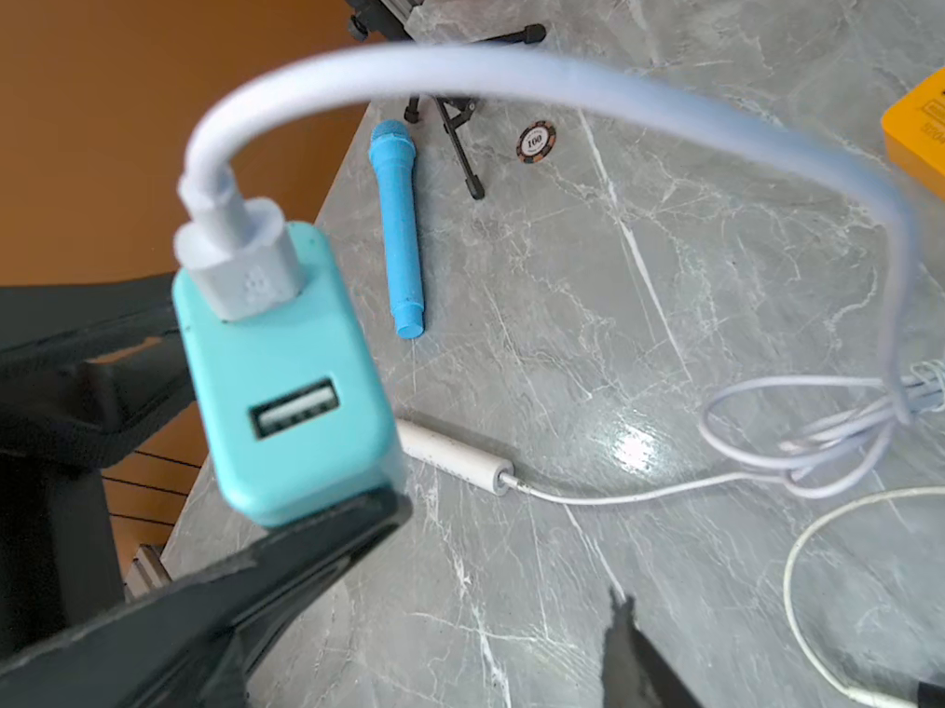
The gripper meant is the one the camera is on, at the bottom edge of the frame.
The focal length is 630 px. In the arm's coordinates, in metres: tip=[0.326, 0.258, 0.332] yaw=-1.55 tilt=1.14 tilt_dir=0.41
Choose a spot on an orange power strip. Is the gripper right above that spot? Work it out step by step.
Orange power strip: at (933, 134)
Spot straight below the gripper: (844, 695)
Offset right in the picture ~ 0.121 m
Offset up in the picture ~ 0.244 m
Picture right, in the arm's axes = (cos(yaw), sin(yaw)) = (cos(-1.55), sin(-1.55)) = (0.021, -1.000)
Picture up, in the arm's axes = (-sin(yaw), cos(yaw)) = (1.000, 0.021)
Move = offset right * picture right + offset up * picture up = 0.121 * (0.021, -1.000) + 0.244 * (1.000, 0.021) = (0.247, -0.116) m
Goal = tip + move = (0.326, 0.258) + (0.247, -0.116) = (0.573, 0.142) m
Length of the move = sqrt(0.247**2 + (-0.116)**2) = 0.273 m
Lined up (within 0.02 m)? 0.273 >= 0.02, so no
